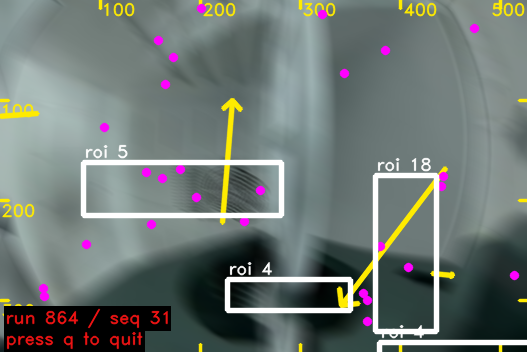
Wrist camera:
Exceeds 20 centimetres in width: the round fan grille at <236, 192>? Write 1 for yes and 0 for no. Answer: 0
